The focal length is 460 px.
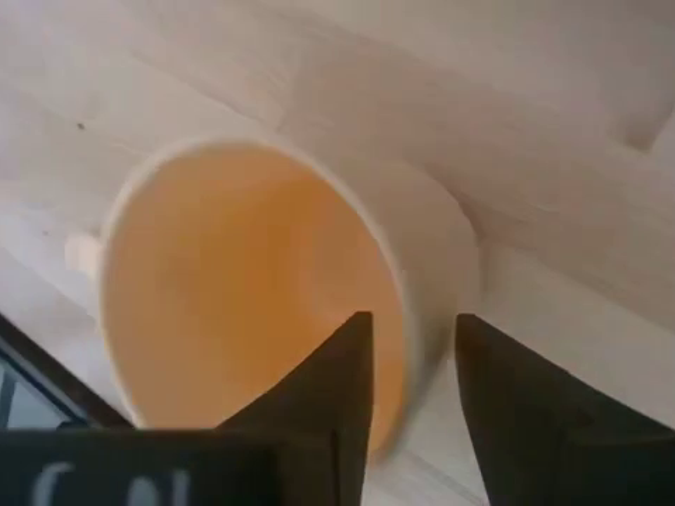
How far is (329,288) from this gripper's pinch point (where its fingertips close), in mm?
61

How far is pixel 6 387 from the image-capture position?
31.9 centimetres

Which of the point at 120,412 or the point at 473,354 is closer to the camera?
the point at 473,354

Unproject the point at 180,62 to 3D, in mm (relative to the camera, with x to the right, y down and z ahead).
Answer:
(-71, -87, 216)

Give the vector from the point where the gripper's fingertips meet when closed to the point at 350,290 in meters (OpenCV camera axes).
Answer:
(-0.016, -0.006, 0.054)

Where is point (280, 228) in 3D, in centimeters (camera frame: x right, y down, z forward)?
(-1.8, -0.8, 15.4)

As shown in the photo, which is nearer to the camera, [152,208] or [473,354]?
[473,354]

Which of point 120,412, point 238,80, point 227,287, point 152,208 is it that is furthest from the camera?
point 120,412

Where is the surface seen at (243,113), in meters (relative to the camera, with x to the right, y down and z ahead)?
(-0.040, -0.061, 0.204)

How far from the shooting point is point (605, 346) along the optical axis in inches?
5.84

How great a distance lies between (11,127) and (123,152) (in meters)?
0.089

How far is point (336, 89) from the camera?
7.17 inches

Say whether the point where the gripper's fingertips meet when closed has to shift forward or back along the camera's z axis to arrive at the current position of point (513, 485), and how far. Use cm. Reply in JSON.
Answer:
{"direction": "back", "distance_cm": 3.8}

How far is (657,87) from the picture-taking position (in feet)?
0.434

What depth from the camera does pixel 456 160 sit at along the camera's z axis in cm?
16.4

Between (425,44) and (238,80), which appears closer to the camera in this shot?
(425,44)

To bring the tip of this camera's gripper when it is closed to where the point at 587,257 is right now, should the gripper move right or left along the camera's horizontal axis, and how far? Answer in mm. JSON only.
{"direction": "right", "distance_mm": 63}

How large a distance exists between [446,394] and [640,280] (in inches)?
3.21

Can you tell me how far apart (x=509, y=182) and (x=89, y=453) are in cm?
14.9

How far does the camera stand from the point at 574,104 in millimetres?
144

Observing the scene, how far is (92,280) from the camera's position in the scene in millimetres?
267

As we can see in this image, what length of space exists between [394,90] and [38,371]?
10.90 inches

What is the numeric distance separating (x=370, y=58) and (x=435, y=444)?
0.507 feet

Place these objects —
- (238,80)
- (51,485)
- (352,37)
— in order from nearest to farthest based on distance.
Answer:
1. (51,485)
2. (352,37)
3. (238,80)

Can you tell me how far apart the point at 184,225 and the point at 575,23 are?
136 millimetres

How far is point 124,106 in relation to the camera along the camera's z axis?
23.6cm

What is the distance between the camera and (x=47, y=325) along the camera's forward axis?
292 mm
